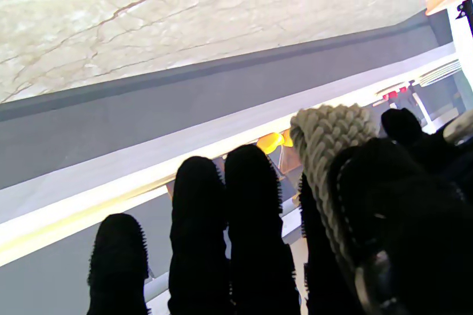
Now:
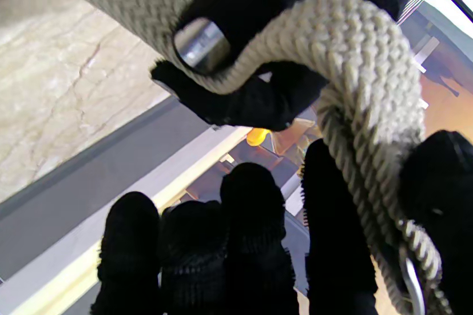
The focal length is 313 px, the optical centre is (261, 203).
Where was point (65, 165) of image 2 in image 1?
[49, 97]
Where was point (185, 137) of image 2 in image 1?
[197, 115]
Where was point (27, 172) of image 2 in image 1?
[1, 93]
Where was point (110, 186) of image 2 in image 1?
[96, 141]
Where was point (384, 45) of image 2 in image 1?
moved
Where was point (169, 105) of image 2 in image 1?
[192, 72]
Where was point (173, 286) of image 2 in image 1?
moved
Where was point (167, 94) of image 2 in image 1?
[194, 61]
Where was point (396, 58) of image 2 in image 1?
moved
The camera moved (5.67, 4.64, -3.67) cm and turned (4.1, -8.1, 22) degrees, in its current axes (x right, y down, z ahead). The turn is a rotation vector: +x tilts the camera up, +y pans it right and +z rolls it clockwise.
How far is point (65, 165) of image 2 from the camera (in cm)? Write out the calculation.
In image 1: (49, 97)
Lens distortion: small
With the camera's turn undone = (49, 97) rotated by (-4.1, 8.1, -22) degrees = (92, 199)
Shift in y = 199 - 165 = 34 px
Pixels from centre = 199 - 203 = -4 px
Depth = (focal length · move down - pixels from centre · move ahead) / shift = (313 · 4.64 - (-4) · (-3.67)) / 34 = (1452.32 - 14.68) / 34 = 1437.64 / 34 = 42.3 cm
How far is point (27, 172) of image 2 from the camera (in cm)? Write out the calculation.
In image 1: (1, 93)
Lens distortion: small
With the camera's turn undone = (1, 93) rotated by (-4.1, 8.1, -22) degrees = (55, 212)
Shift in y = 212 - 172 = 40 px
Pixels from centre = 212 - 203 = 9 px
Depth = (focal length · move down - pixels from centre · move ahead) / shift = (313 · 4.64 - 9 · (-3.67)) / 40 = (1452.32 - (-33.03)) / 40 = 1485.35 / 40 = 37.1 cm
